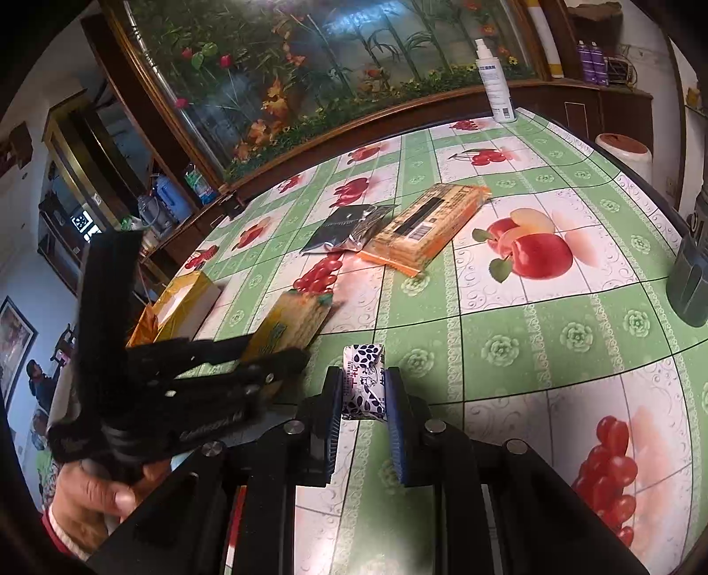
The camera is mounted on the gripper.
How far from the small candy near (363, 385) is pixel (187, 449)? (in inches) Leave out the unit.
3.4

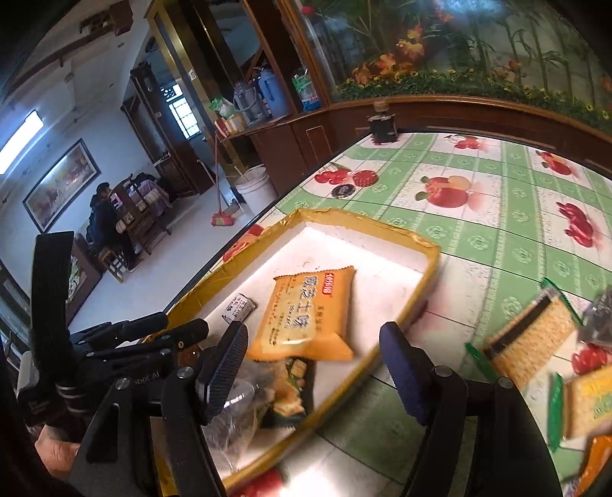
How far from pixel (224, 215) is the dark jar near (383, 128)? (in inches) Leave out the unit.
80.3

